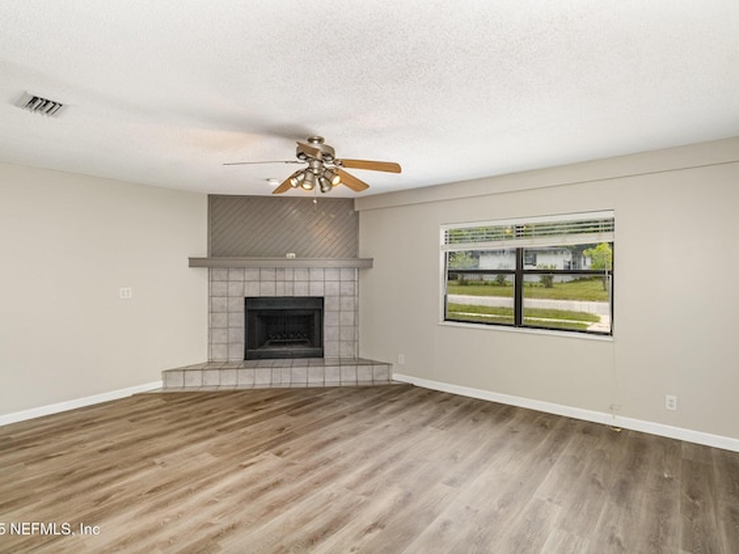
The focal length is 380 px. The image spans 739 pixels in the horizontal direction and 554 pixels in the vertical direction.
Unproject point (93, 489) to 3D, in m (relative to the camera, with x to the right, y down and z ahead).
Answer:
(-1.76, 1.36, 2.46)

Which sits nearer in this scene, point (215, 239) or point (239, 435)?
point (239, 435)

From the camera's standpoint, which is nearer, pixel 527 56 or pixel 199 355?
pixel 527 56

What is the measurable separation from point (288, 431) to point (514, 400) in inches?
91.9

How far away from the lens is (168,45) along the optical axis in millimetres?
1733

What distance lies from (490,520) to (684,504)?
1.21 m

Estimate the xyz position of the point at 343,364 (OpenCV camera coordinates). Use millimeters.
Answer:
(-325, 1134, 4899)

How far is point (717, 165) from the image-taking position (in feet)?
9.56

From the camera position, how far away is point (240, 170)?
3.86 m

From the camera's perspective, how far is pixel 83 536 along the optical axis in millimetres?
2011

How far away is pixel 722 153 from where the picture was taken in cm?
286

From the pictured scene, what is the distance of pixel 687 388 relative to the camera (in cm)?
304

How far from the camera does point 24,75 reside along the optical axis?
2.02 m

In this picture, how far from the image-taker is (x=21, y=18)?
61.7 inches

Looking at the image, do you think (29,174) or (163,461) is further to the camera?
(29,174)

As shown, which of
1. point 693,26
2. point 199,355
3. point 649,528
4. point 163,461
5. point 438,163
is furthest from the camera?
point 199,355

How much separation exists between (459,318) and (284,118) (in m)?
3.04

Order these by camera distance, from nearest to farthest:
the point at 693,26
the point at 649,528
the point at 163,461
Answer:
the point at 693,26 → the point at 649,528 → the point at 163,461

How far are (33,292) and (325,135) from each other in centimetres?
330

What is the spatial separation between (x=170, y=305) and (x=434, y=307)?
3.26 meters

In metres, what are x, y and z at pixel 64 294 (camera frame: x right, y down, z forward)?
(-3.12, 0.17, 3.95)

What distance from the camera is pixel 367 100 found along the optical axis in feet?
7.49

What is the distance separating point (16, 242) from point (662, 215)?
230 inches
